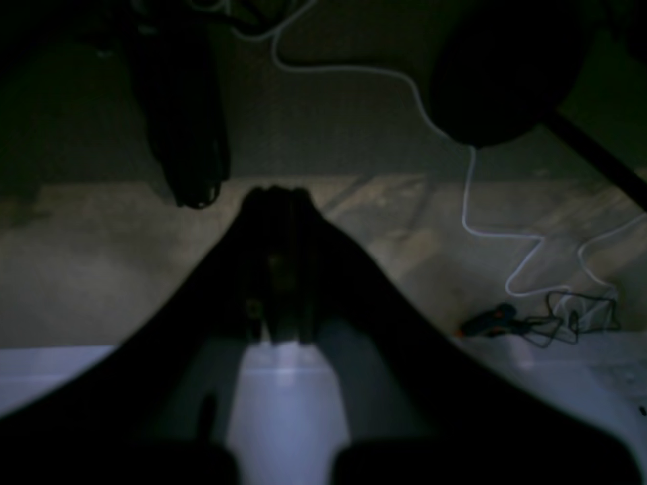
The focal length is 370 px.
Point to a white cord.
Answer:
[466, 204]

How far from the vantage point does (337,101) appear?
11.96 inches

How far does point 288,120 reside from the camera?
309 mm

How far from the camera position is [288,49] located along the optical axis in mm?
271

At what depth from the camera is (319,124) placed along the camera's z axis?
0.315m

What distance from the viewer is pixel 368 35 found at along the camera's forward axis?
27.4 centimetres

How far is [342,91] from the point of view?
0.299 meters
